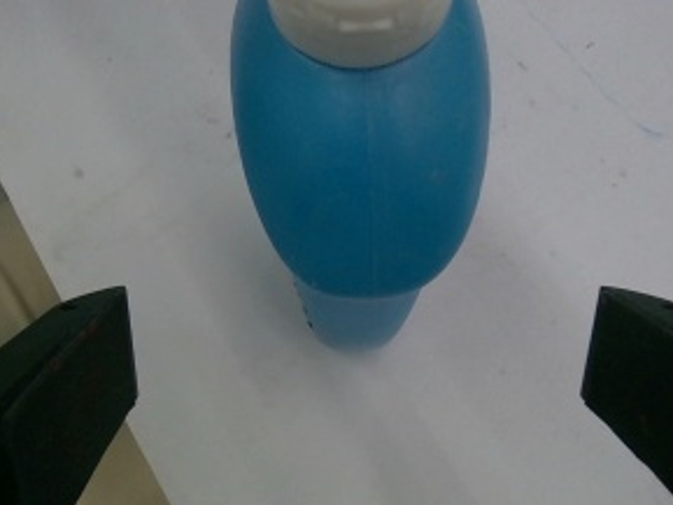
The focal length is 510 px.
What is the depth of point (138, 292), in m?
0.261
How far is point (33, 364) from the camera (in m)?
0.068
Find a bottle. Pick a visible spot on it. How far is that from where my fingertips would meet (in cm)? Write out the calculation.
Where the fingertips would meet: at (351, 308), depth ≈ 11.2 cm
Bottle: at (359, 164), depth ≈ 9.0 cm
Ahead = object depth - fingertip depth = 9.0 - 11.2 = -2.2 cm
Right of the fingertips ≈ 0.0 cm
Down from the fingertips ≈ -2.7 cm
Distance = sqrt(ahead^2 + right^2 + down^2) = sqrt((-2.2)^2 + 0.0^2 + (-2.7)^2) = 3.5 cm
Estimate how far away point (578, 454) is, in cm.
23.1
